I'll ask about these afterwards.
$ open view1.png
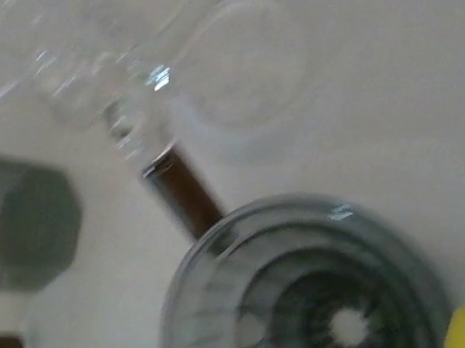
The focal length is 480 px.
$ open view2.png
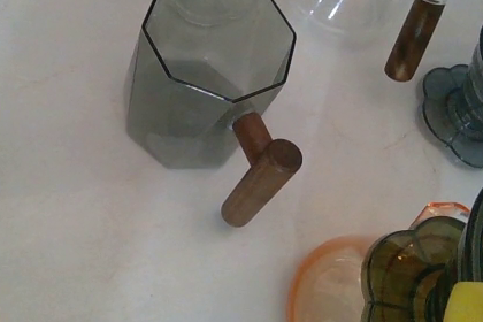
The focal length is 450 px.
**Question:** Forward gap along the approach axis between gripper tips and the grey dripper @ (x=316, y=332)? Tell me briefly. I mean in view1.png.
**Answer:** That'd be 8.7 cm.

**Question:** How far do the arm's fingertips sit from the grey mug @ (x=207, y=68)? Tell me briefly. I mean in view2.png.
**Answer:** That's about 25.8 cm.

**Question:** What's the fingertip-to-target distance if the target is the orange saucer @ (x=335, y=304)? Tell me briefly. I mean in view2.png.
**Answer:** About 21.9 cm from the orange saucer @ (x=335, y=304).

